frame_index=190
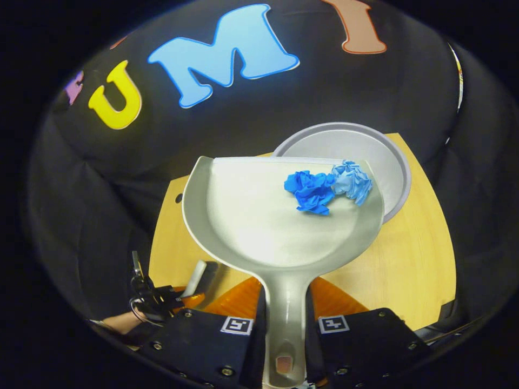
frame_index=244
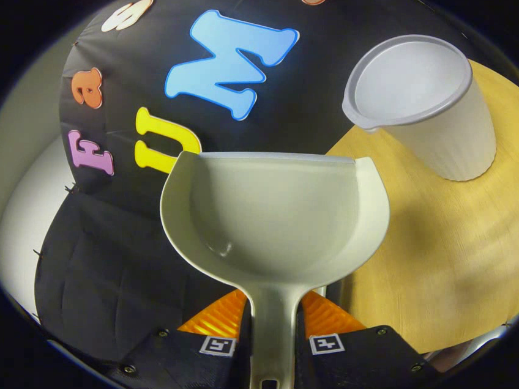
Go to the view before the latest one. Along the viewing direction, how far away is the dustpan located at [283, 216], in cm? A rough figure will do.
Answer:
approximately 17 centimetres
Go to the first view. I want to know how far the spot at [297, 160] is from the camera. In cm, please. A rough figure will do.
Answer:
approximately 19 centimetres
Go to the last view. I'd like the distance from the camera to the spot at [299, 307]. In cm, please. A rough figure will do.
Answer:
approximately 9 centimetres
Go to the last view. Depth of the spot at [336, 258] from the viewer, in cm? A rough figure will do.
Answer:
approximately 14 centimetres
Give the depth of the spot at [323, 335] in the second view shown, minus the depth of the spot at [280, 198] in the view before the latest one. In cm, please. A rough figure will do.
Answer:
-12 centimetres
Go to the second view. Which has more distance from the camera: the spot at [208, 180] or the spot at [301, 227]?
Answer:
the spot at [208, 180]
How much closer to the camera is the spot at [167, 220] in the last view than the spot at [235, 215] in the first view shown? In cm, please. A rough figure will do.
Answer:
4 centimetres
